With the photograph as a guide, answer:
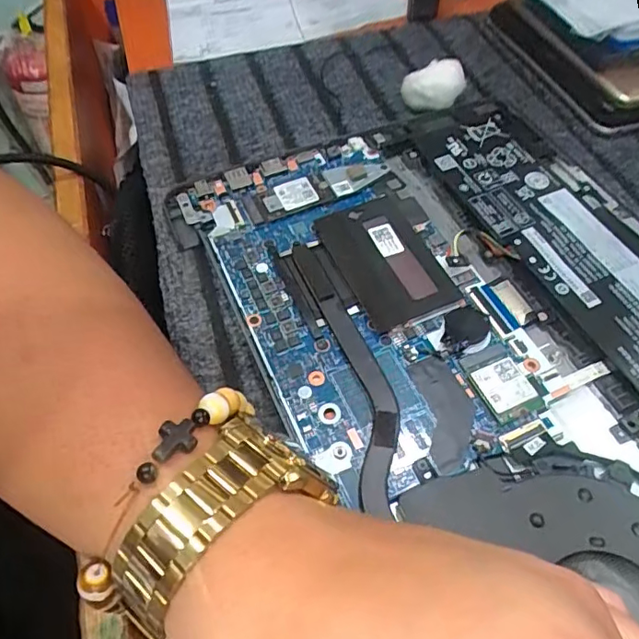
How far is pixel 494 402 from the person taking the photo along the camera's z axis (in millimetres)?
228

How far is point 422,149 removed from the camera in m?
0.324

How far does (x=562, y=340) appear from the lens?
0.820 feet

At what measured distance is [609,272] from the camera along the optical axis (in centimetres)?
26.4

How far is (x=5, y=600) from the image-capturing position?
14.25 inches

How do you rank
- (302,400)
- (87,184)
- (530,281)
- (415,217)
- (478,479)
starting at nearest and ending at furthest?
1. (478,479)
2. (302,400)
3. (530,281)
4. (415,217)
5. (87,184)

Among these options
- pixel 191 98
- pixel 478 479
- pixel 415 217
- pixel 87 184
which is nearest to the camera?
pixel 478 479

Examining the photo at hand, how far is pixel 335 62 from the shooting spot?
0.396 m

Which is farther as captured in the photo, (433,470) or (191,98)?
(191,98)

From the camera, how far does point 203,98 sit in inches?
14.62

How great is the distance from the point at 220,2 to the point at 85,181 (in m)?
0.234

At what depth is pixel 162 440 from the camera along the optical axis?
157 mm

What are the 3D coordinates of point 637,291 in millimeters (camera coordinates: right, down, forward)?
(150, -13, 256)

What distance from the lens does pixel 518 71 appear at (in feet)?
1.276

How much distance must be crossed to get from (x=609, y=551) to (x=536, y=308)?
4.33 inches

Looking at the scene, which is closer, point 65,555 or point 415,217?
point 415,217

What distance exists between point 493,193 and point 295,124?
0.138 meters

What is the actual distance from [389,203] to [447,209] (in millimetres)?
33

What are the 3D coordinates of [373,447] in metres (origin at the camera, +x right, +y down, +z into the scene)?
(0.022, 0.052, 0.218)

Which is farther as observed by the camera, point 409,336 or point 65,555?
point 65,555

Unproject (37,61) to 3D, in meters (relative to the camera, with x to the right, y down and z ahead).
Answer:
(-0.542, -0.496, 1.040)

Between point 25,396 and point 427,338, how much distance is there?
164 millimetres

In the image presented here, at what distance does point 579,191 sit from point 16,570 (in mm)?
428
